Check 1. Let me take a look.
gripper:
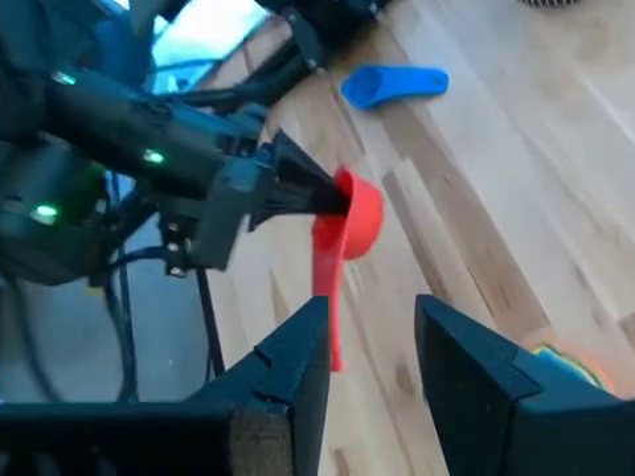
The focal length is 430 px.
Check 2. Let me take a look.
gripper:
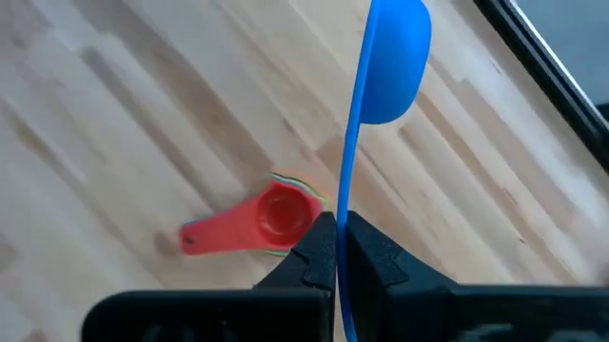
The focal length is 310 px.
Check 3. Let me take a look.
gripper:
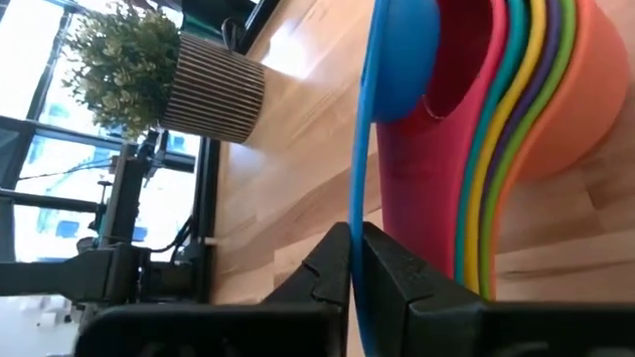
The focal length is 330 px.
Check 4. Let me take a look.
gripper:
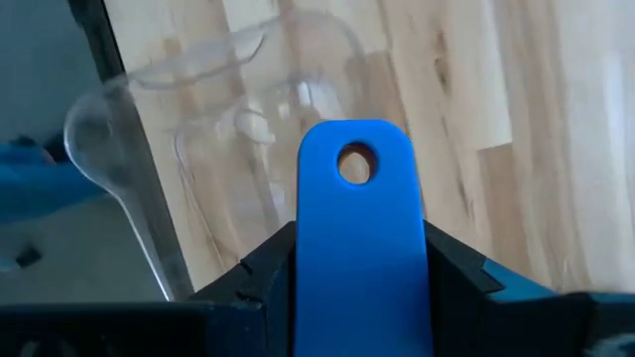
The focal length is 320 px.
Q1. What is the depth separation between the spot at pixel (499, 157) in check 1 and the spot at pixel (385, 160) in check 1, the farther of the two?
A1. 86mm.

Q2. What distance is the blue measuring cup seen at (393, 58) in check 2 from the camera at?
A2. 103mm.

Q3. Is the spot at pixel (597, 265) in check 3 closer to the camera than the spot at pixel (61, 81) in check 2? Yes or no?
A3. Yes.

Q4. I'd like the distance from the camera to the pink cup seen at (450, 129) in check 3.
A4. 100mm.

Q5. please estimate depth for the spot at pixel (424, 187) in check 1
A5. 473mm.

